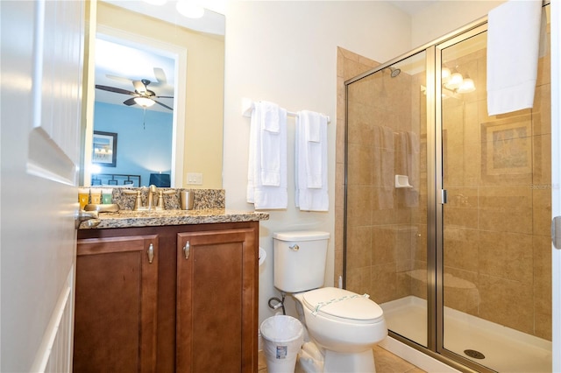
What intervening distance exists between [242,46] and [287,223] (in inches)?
48.6

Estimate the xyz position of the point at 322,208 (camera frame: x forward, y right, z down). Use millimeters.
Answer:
(2020, 300, 161)

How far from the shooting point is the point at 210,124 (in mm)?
1729

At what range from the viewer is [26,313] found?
23 centimetres

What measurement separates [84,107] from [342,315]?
5.40 feet

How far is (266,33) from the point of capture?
194cm

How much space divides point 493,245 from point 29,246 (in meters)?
2.48

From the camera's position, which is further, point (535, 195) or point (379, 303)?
point (379, 303)

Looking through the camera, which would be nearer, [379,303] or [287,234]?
[287,234]

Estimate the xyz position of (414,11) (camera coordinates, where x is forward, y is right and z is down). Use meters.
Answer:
(2.76, 1.32, -1.73)

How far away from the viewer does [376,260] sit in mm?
2318

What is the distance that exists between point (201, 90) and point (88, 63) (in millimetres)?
569

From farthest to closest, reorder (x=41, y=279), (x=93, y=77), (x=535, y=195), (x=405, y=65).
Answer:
(x=405, y=65) > (x=535, y=195) > (x=93, y=77) > (x=41, y=279)

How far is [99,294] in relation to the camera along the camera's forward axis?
3.21 ft

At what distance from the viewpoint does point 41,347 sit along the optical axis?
297mm

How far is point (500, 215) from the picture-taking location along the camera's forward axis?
6.36ft

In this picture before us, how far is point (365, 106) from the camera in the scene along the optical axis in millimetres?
2299

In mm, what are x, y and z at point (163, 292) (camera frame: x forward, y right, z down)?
(1096, -458, 413)

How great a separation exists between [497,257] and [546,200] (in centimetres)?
50

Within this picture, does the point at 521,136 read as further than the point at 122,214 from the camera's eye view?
Yes

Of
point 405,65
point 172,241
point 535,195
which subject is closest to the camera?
point 172,241

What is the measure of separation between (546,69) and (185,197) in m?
1.95

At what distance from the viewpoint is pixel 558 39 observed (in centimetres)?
81
